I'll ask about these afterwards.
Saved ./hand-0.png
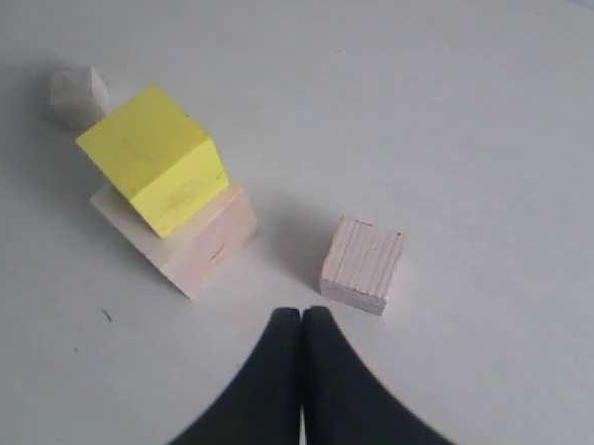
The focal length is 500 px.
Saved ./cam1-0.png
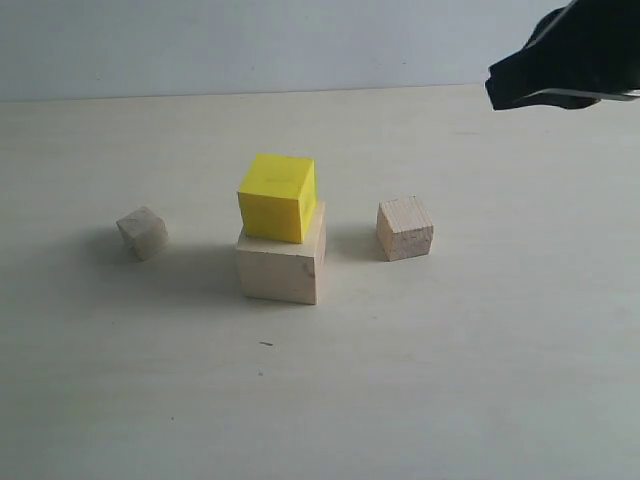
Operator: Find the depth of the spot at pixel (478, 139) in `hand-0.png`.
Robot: 17.3 in
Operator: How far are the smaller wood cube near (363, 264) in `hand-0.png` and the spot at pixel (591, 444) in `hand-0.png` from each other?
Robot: 7.5 in
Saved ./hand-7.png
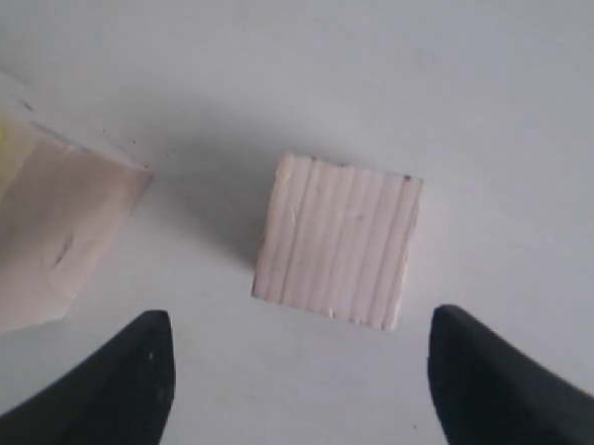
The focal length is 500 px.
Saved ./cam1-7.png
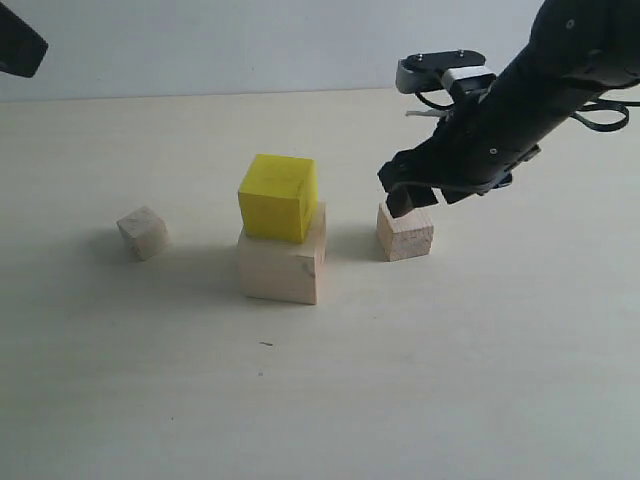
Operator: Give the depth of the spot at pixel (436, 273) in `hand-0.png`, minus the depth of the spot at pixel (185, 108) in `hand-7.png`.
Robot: 6.5 in
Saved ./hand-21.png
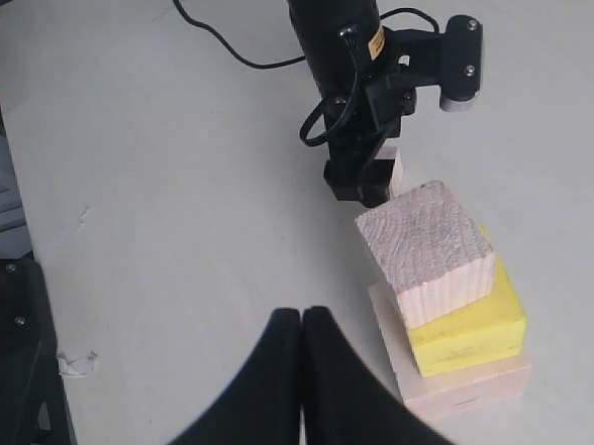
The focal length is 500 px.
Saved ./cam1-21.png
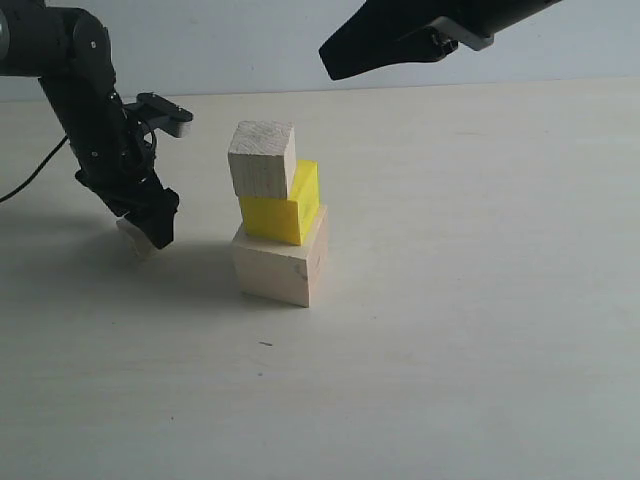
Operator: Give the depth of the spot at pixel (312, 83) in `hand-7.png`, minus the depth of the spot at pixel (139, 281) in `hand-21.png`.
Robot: -11.7 in
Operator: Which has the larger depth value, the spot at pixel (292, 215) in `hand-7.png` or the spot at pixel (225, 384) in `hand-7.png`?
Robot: the spot at pixel (225, 384) in `hand-7.png`
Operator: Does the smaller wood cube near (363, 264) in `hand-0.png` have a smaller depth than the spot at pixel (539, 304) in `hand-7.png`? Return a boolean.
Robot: false
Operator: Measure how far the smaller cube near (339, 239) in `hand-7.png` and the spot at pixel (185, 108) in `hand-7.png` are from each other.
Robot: 4.3 in
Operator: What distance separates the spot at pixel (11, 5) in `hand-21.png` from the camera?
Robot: 36.8 in
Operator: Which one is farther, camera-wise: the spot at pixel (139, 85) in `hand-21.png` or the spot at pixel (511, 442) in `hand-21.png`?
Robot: the spot at pixel (139, 85) in `hand-21.png`
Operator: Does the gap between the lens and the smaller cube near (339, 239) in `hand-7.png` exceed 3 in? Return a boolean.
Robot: true
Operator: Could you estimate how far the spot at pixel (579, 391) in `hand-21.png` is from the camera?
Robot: 14.0 in
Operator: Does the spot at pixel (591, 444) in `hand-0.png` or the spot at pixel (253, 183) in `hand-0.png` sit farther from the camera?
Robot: the spot at pixel (253, 183) in `hand-0.png`
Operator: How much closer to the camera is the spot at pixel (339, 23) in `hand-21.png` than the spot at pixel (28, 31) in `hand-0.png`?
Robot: 9.5 in
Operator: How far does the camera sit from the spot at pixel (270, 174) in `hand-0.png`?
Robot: 17.4 in
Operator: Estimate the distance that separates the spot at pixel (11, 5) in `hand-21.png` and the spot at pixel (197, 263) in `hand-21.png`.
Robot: 29.9 in
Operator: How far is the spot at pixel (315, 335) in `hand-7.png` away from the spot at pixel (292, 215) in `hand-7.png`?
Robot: 2.8 in
